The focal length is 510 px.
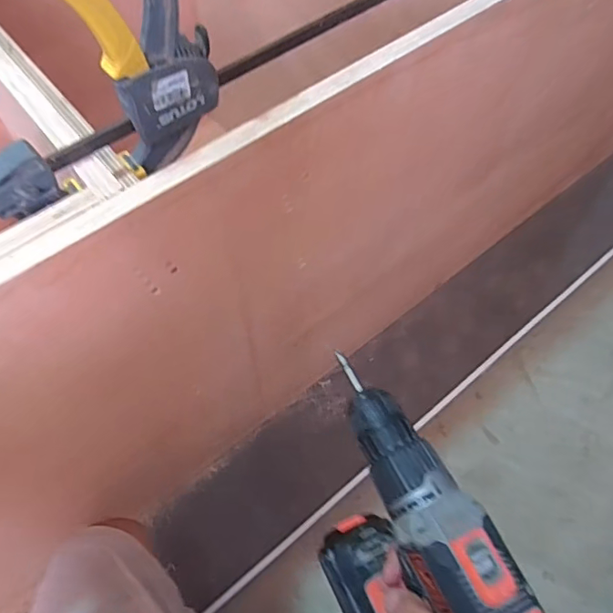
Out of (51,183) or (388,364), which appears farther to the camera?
(388,364)

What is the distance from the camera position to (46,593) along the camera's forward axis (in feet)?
1.742

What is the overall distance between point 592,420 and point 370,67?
2.548 ft

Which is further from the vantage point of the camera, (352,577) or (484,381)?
(484,381)

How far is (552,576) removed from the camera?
0.788 metres

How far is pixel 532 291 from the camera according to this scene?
101.5cm

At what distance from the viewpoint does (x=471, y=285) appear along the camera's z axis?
3.261ft

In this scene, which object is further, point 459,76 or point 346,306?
point 346,306

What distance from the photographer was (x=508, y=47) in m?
0.555

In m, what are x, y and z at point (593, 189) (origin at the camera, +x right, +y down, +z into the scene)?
(0.600, -0.248, 1.138)

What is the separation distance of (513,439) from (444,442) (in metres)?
0.116

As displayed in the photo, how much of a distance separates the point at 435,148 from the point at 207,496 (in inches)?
24.30

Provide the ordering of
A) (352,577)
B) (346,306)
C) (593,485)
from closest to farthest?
1. (352,577)
2. (346,306)
3. (593,485)

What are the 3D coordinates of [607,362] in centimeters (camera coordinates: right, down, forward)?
(54.6, 10.4, 98.8)

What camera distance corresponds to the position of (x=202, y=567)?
2.522ft

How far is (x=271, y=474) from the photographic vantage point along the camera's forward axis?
2.698ft

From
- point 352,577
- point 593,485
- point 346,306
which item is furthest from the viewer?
point 593,485

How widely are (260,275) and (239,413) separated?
32.8 cm

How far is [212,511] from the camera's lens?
804 mm

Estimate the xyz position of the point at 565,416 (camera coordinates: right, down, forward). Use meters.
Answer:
(0.445, 0.192, 0.933)

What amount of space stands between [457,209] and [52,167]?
61.1cm

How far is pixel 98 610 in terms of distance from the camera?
488 mm

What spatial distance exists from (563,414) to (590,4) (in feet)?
2.094
